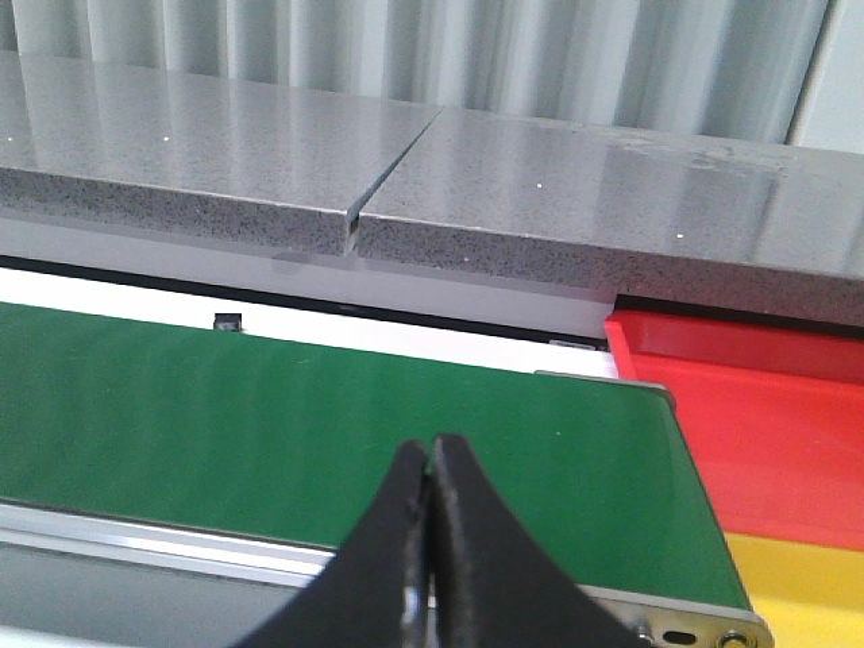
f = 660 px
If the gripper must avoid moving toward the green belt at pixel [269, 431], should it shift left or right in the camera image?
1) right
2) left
1

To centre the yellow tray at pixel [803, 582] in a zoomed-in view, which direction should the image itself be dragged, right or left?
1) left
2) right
1

